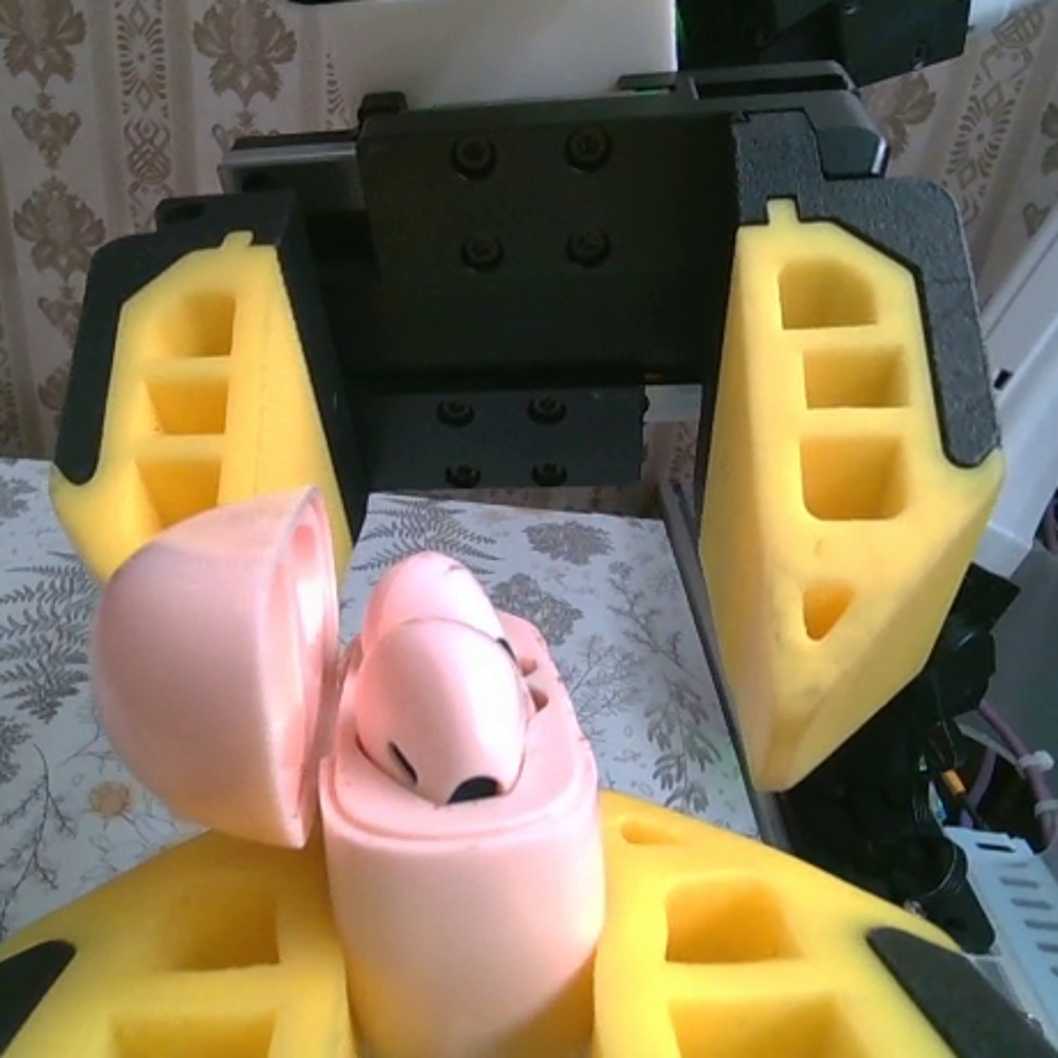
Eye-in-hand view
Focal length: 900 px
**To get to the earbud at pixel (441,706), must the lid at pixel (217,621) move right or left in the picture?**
right

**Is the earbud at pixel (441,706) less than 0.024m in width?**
yes

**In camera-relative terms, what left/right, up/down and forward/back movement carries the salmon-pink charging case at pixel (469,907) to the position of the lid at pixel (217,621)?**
left by 0.017m, up by 0.018m and forward by 0.003m

